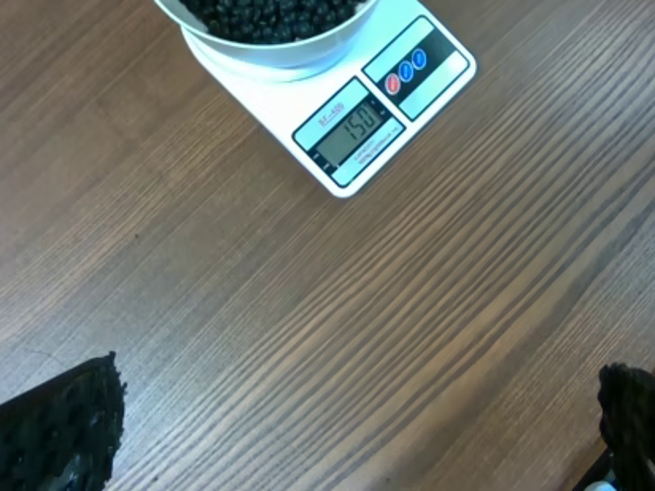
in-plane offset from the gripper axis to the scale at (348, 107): 1.8 cm to the left; 3.0 cm down
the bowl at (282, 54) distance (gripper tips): 25.7 cm
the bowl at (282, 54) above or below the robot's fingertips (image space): above
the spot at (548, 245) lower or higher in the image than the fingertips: higher
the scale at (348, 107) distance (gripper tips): 30.5 cm
